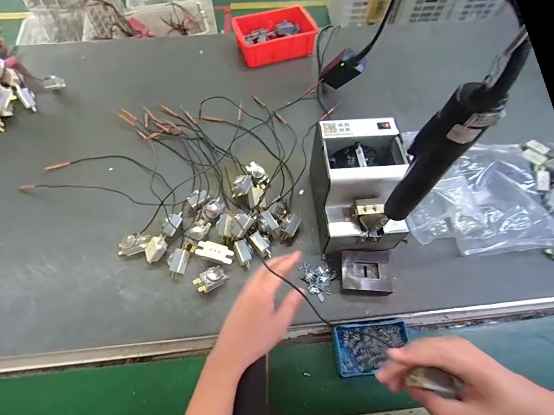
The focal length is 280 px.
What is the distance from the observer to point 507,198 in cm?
53.9

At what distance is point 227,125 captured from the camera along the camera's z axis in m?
0.621

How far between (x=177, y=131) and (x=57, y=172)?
0.846 feet

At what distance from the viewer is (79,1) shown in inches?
60.11

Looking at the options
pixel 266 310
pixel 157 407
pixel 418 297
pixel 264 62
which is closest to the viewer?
pixel 266 310

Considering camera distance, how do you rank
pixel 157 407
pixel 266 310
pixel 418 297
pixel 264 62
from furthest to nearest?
pixel 264 62 → pixel 418 297 → pixel 157 407 → pixel 266 310

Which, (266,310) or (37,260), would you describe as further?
(37,260)

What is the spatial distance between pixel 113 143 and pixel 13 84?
24.1cm

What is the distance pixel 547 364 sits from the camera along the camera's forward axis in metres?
0.443

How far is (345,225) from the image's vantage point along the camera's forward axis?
43.7 centimetres

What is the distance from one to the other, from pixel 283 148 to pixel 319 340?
14.55 inches

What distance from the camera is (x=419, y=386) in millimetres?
269

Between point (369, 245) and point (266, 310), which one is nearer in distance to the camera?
point (266, 310)

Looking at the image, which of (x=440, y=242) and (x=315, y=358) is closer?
(x=315, y=358)

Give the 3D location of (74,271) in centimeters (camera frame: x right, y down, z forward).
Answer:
(-34.7, 11.0, 47.9)

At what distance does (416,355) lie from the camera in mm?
252

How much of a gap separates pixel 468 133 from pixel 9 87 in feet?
2.838

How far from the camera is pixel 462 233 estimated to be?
0.505 meters

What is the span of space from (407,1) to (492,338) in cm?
186.6

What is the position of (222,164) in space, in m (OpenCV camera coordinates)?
(-0.109, -0.085, 0.556)

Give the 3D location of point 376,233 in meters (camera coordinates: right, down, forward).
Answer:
(0.155, 0.040, 0.438)

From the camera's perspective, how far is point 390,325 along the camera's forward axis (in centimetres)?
44.6

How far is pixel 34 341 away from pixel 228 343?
338 mm
